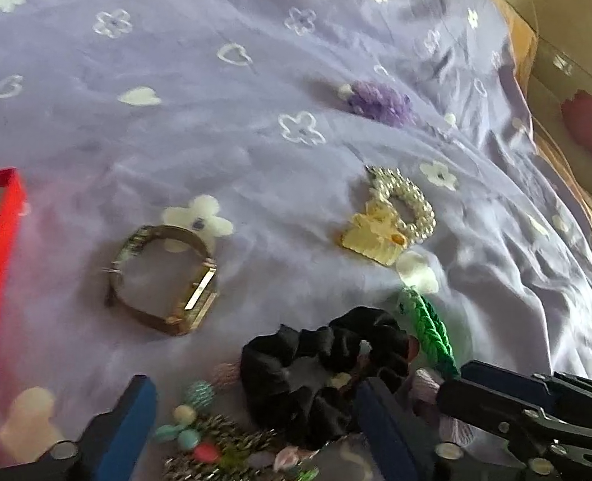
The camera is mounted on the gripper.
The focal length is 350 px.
**From the camera's point of view, is the surface at [308, 361] or the surface at [23, 165] farther away?**
surface at [23, 165]

**The surface at [377, 97] is how far from the camera in centimetres? Leave out the unit.**
34.8

**Estimate how far from the lens the surface at [431, 114] is. I need it in centimetres. Leave out the unit.**
47.7

**I want to know how far the surface at [529, 150] is from the camera. I need it in centimetres. Leave out the unit.**
62.4

**Of the black scrunchie near [318, 373] and the surface at [352, 125], which is a longer way from the camera?**
surface at [352, 125]

